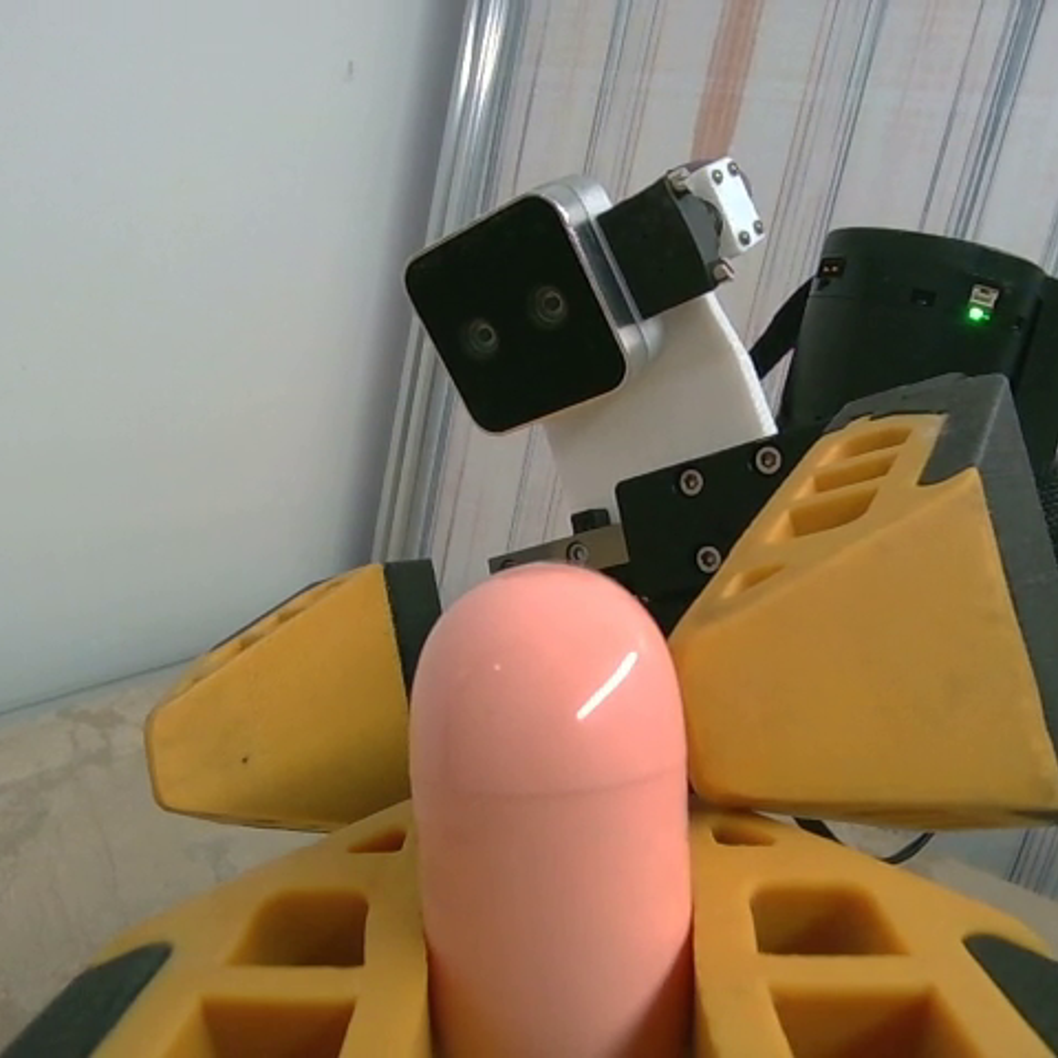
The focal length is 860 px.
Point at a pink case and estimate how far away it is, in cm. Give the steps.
Location: (547, 739)
Edge pixels: (415, 818), (686, 807)
Size in pixels = sqrt((686 - 415)^2 + (818 - 807)^2) = 271 px
Real size: about 2.0 cm
Distance from the camera = focal length * real size / size in pixels = 860 * 2.0 / 271 = 6.3 cm
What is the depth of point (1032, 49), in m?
0.654
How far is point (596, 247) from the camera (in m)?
0.166
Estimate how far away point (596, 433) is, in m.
0.190
